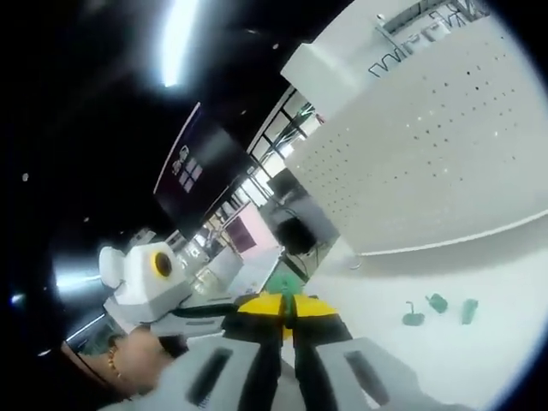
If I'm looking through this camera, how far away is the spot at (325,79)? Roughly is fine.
about 215 centimetres

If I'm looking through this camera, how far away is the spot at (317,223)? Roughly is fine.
about 269 centimetres

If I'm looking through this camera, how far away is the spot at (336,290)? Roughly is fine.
about 47 centimetres

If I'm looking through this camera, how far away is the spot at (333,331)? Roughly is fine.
about 6 centimetres

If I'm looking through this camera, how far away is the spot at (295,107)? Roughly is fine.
about 363 centimetres

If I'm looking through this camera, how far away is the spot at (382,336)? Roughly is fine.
about 25 centimetres

